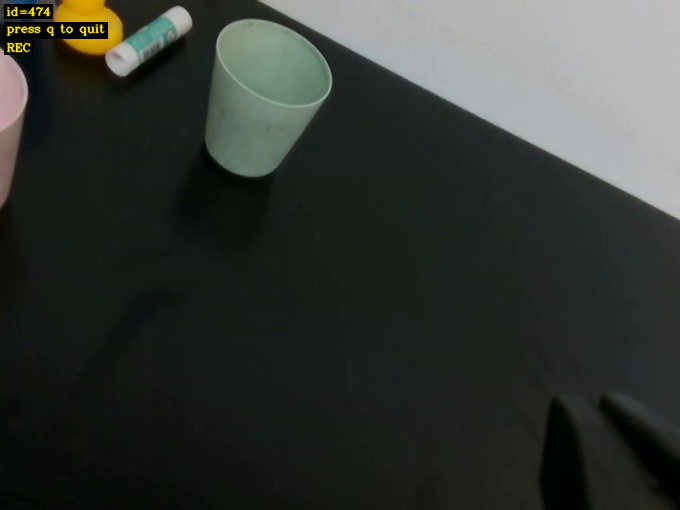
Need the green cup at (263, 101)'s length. The length of the green cup at (263, 101) is about 12.2 centimetres.
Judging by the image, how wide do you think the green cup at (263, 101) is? The green cup at (263, 101) is roughly 8.4 centimetres across.
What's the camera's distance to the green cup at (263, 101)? The green cup at (263, 101) sits 45.7 centimetres from the camera.
